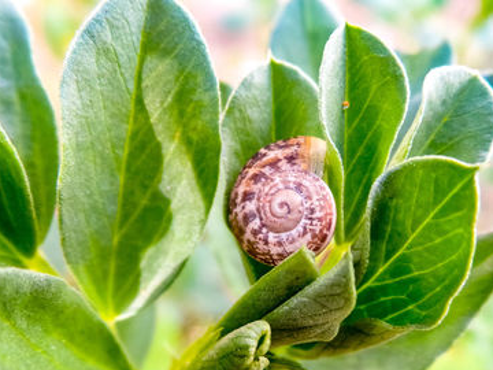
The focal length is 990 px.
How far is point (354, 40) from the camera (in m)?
0.143
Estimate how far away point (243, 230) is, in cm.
14.6
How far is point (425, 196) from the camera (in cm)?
13.0
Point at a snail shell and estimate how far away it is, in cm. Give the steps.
Pixel: (282, 200)
Endpoints: (264, 262), (301, 137)
Span in the image = √((301 - 264)² + (262 - 137)²) = 130 px
Physical span ≈ 1.9 cm
Depth = focal length × physical span / span in the image = 990 × 1.9 / 130 = 14.5 cm
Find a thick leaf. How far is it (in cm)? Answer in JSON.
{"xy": [421, 343], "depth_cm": 15.5}
